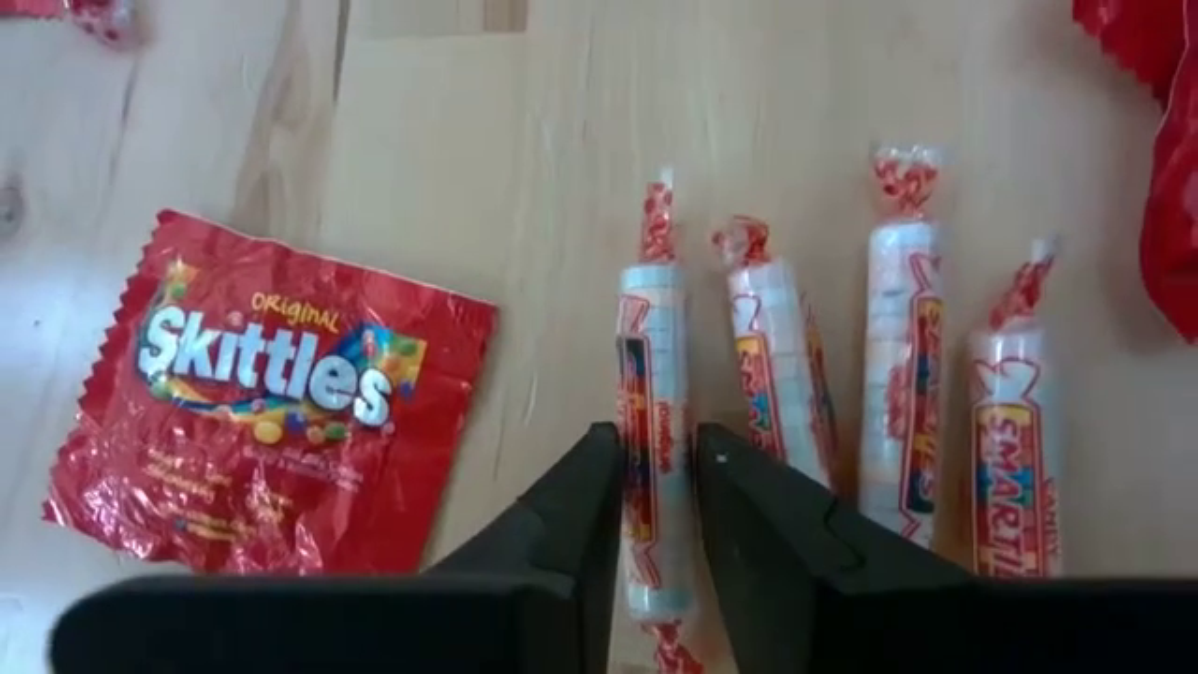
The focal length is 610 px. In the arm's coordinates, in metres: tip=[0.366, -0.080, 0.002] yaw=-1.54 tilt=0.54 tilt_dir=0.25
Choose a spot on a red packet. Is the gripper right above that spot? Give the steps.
Red packet: at (272, 392)
Where the gripper would land: (660, 448)
Error right in the picture: about -0.079 m
Error up in the picture: about 0.011 m
Picture right, in the arm's axes = (cos(yaw), sin(yaw)) = (cos(-1.54), sin(-1.54)) = (0.031, -1.000)
Picture up, in the arm's axes = (-sin(yaw), cos(yaw)) = (1.000, 0.031)
Move = error right * picture right + error up * picture up = -0.079 * (0.031, -1.000) + 0.011 * (1.000, 0.031) = (0.009, 0.079) m
New position = tip + move = (0.366, -0.080) + (0.009, 0.079) = (0.375, -0.001) m
Length of the move = sqrt(0.009^2 + 0.079^2) = 0.080 m
Lined up (within 0.02 m)? 0.080 >= 0.02, so no
